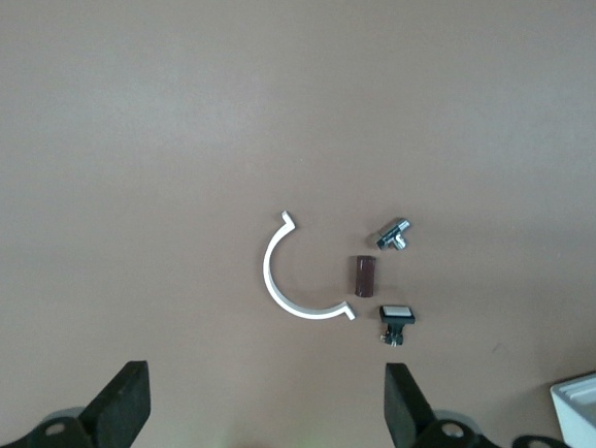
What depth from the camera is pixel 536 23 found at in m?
0.575

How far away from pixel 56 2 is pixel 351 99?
0.457 meters

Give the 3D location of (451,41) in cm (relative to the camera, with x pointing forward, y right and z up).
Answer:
(58.2, 22.0, 26.2)

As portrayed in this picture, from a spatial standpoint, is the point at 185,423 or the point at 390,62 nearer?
the point at 390,62

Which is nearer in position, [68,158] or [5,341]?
[68,158]

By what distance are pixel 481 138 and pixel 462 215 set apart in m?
0.117

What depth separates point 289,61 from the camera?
591 millimetres

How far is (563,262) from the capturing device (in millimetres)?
629

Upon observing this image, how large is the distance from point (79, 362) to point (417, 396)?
717mm

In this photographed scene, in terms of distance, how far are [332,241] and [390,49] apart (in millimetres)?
295

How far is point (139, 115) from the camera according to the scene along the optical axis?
0.609 m

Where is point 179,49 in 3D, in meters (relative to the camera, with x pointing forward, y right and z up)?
(0.592, -0.175, 0.259)

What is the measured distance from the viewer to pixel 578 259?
2.059ft

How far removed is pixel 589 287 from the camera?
0.634 metres

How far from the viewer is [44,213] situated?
2.088 ft

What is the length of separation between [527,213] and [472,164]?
11.6cm

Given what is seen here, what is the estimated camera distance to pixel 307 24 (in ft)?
1.911

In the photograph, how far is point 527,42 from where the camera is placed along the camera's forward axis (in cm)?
58.0

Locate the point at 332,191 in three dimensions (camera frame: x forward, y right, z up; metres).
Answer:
(0.620, 0.053, 0.050)

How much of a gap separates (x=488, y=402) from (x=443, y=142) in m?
0.440

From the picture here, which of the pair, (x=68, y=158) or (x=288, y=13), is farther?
(x=68, y=158)
